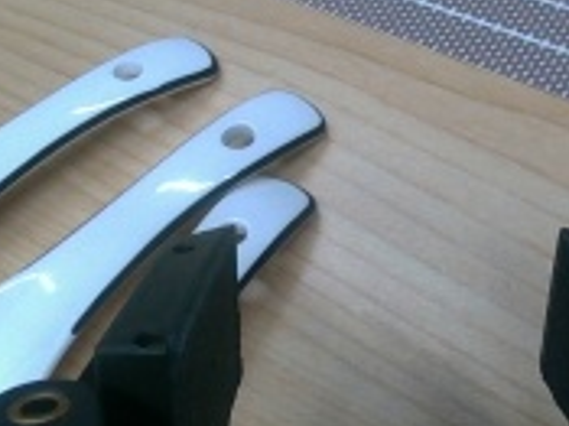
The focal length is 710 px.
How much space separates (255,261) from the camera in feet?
0.430

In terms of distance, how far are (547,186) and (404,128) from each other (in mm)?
33

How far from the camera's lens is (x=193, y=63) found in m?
0.169

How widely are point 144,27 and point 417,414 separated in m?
0.122

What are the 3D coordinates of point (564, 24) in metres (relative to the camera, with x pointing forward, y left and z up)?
(0.163, -0.065, 0.044)

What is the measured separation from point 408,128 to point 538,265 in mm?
42

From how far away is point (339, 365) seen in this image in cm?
12.9

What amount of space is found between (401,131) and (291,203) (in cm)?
3.2

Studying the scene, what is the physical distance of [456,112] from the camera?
15.5 cm

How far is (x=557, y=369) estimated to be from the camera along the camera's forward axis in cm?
9.6

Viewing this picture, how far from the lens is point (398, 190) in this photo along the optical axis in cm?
14.7

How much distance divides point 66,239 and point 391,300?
0.065 meters

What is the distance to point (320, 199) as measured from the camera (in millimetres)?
149

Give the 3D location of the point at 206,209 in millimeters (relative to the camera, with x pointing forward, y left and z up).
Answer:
(142, 15, 0)

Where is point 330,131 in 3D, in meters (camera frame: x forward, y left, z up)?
(0.158, -0.010, 0.018)

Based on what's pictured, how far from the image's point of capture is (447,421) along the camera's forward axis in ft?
0.394

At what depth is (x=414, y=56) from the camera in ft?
0.543

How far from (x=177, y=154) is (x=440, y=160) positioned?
5.5cm
